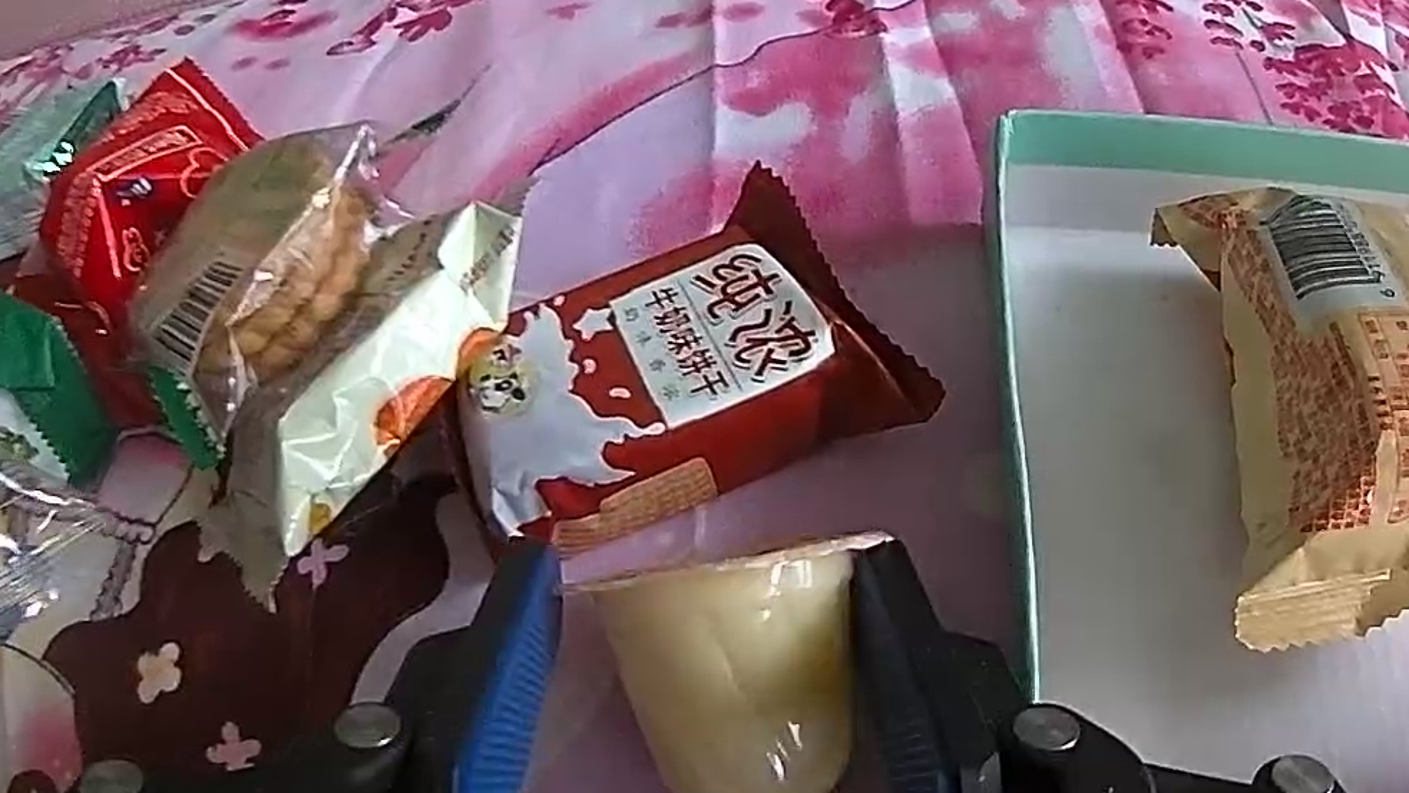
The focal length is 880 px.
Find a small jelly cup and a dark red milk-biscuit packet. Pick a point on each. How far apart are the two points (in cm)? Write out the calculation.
Small jelly cup: at (753, 678), depth ≈ 10.9 cm
Dark red milk-biscuit packet: at (680, 379), depth ≈ 14.5 cm
Offset in the image plane ≈ 3.9 cm
Depth offset = 14.5 − 10.9 = 3.6 cm
Distance = √(offset in the image plane² + depth offset²) = √(3.9² + 3.6²) = 5.3 cm
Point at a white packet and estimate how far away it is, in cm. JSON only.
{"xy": [380, 406], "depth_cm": 13.8}
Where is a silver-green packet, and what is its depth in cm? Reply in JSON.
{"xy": [19, 165], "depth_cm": 20.1}
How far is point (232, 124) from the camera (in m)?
0.197
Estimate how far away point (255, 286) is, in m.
0.137
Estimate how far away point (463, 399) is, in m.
0.151
